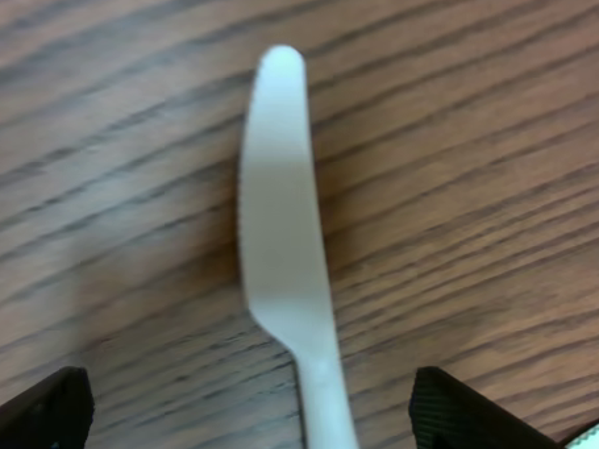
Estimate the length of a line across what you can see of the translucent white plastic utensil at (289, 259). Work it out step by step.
Physical size ≈ 2.3 cm
Edges: (242, 267), (324, 255)
Size in pixels = sqrt((324 - 242)^2 + (267 - 255)^2) = 83 px
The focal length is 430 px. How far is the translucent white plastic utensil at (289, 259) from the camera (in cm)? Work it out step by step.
Distance from the camera = focal length * physical size / size in pixels = 430 * 2.3 / 83 = 11.9 cm
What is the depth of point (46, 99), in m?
0.107
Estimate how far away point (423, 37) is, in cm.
11.3
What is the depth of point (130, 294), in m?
0.118
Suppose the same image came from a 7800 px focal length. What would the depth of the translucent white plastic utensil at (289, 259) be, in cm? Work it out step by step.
Distance from the camera = focal length * physical size / size in pixels = 7800 * 2.3 / 83 = 216.1 cm
